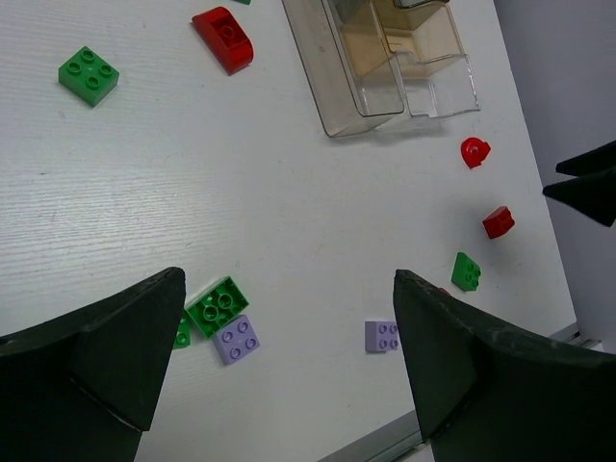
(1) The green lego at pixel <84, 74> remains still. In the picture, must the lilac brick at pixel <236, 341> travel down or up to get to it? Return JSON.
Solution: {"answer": "up"}
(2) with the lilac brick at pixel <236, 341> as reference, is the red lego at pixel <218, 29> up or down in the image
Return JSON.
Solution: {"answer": "up"}
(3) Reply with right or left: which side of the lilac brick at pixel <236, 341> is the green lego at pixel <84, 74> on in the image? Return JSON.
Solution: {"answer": "left"}
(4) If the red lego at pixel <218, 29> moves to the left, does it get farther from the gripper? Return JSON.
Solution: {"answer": true}
